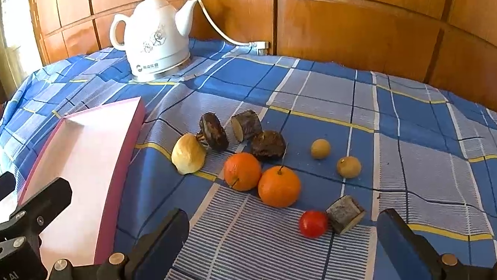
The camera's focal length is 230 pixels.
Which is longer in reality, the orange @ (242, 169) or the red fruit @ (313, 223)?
The orange
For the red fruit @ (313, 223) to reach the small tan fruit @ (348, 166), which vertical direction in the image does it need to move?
Up
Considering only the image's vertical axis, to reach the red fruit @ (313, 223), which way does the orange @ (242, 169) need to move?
Down
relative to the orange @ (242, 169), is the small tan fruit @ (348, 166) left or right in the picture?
Right
